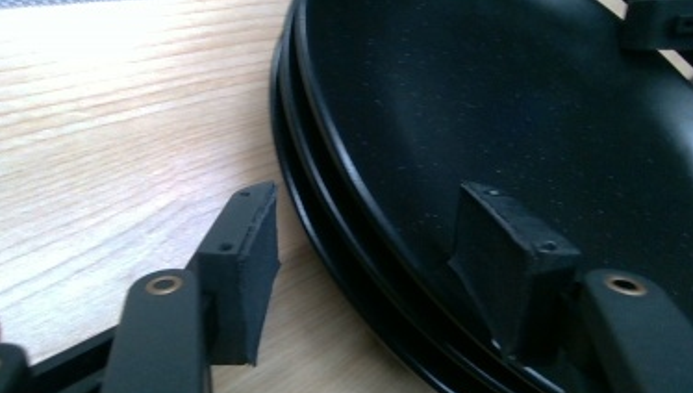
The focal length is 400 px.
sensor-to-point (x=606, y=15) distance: 208 millimetres
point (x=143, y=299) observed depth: 61 millimetres
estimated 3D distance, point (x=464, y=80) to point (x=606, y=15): 100 millimetres
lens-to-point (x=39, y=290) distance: 100 millimetres
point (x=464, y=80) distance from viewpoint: 173 millimetres
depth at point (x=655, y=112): 201 millimetres
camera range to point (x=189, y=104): 144 millimetres
